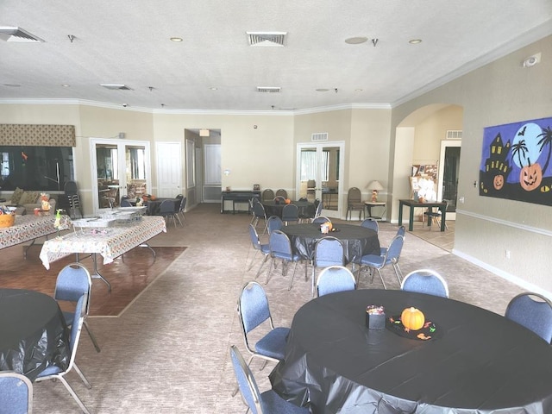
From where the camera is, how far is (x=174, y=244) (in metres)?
7.50

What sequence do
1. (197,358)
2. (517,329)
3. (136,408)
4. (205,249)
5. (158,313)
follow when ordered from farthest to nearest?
(205,249), (158,313), (197,358), (136,408), (517,329)

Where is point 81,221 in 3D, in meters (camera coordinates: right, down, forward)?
(-2.74, 0.20, 4.89)

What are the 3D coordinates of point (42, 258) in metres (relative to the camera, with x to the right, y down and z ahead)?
(-2.87, 0.63, 4.27)

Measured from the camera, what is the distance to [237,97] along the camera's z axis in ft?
30.9

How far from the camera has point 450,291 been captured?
15.6 ft

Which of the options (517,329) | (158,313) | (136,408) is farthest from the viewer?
(158,313)

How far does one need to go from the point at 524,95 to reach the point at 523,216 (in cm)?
171

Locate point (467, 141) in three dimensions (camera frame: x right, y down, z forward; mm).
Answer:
(3532, -1220, 6422)

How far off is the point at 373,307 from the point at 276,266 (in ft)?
12.6

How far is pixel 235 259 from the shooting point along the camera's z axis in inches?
250

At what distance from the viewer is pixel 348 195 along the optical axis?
1048 centimetres

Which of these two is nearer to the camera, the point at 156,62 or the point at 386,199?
the point at 156,62

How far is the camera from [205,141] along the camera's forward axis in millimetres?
15164

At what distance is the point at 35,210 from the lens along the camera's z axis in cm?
614

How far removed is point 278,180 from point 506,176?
300 inches

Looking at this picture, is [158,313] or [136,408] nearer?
[136,408]

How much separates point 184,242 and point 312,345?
20.4ft

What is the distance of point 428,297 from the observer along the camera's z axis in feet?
8.46

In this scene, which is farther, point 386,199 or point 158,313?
point 386,199

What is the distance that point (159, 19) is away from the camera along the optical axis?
4355 millimetres

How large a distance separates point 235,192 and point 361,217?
4.27 metres

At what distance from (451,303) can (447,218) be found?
9.17 meters
